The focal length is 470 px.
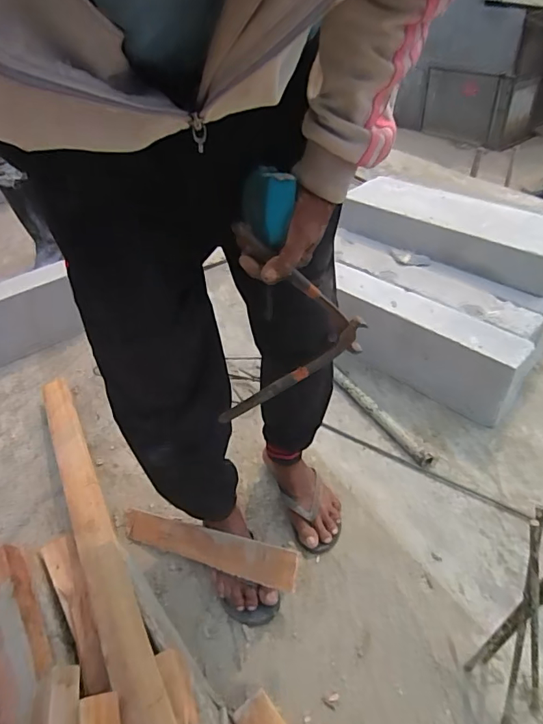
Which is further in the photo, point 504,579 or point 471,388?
point 471,388

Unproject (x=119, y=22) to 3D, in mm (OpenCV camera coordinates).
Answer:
(-66, -149, 203)

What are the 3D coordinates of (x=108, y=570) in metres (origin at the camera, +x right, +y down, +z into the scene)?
(-0.268, 0.343, 0.771)

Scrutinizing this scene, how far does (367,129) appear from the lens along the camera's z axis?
1.552ft

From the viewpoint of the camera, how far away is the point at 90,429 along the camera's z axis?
115.0 centimetres

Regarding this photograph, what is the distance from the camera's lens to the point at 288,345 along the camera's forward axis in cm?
66.7

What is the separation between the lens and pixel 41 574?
32.77 inches

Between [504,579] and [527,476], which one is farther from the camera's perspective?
[527,476]

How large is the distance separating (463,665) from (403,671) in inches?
3.61

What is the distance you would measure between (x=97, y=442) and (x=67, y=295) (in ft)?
1.67

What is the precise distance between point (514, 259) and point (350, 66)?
0.87m

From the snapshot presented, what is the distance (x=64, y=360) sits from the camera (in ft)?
4.35

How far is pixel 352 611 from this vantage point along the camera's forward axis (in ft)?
2.66

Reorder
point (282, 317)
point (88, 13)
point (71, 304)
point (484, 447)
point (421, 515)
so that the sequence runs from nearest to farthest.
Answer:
point (88, 13) → point (282, 317) → point (421, 515) → point (484, 447) → point (71, 304)

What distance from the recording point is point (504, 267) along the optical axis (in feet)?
3.81

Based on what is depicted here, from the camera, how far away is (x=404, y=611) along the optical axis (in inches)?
31.93

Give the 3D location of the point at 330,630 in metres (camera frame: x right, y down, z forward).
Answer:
(0.097, 0.445, 0.793)

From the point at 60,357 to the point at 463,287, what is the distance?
3.626ft

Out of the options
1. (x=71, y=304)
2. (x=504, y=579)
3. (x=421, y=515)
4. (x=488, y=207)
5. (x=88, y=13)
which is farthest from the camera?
(x=71, y=304)

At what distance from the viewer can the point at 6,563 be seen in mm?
788

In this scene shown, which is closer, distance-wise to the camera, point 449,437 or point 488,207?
point 449,437

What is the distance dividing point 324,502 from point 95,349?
1.755 ft

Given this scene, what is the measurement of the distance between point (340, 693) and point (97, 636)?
37.7 centimetres
